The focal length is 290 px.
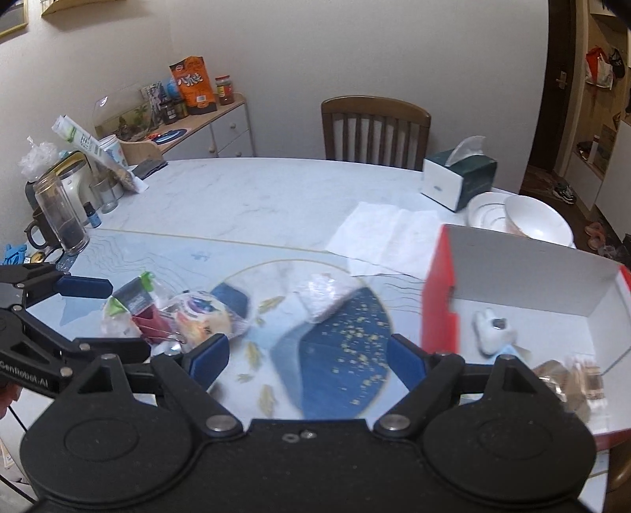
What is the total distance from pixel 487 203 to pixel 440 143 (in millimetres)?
834

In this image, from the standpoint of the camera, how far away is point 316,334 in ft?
1.055

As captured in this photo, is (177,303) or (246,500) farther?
(177,303)

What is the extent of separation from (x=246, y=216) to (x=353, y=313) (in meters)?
0.267

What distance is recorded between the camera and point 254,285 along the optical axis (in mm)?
381

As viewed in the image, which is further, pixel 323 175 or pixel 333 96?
pixel 333 96

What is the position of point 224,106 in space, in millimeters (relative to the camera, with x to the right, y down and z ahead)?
(-363, -698, 1085)

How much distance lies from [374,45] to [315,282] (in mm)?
1040

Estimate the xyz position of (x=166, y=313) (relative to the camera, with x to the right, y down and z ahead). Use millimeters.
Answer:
(-158, 48, 295)

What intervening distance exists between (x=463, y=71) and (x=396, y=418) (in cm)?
124.0

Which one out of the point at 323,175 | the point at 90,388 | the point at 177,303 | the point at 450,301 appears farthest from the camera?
the point at 323,175

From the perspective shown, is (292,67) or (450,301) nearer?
(450,301)

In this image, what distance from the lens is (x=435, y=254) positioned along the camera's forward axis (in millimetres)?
289

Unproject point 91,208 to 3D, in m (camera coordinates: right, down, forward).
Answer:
(-0.489, -0.137, 0.518)

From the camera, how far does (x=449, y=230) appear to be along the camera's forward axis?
275 mm

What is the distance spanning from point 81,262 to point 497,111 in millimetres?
1429

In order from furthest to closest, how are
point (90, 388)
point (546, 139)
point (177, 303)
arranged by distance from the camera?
1. point (546, 139)
2. point (177, 303)
3. point (90, 388)

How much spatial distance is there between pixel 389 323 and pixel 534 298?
20.0cm

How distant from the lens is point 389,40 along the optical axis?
830mm

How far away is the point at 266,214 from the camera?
19.47 inches

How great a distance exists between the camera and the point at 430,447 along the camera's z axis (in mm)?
47

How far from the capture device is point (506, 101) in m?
0.834

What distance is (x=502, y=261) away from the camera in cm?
27.9
